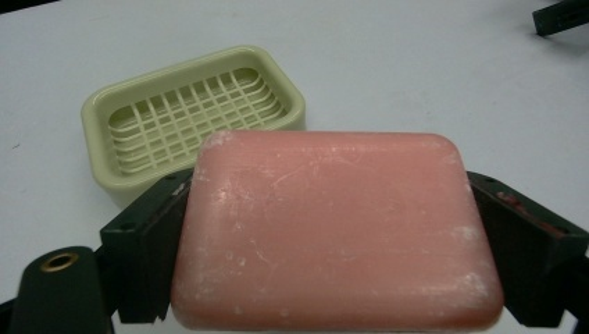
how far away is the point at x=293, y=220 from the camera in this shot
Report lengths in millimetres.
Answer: 69 millimetres
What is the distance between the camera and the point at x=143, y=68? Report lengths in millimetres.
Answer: 246 millimetres
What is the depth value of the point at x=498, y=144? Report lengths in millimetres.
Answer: 203 millimetres
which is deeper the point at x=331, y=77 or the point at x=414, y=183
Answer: the point at x=331, y=77
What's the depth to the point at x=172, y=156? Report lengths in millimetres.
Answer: 175 millimetres
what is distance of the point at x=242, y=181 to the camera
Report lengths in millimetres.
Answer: 74 millimetres
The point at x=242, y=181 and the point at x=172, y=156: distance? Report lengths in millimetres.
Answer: 116 millimetres
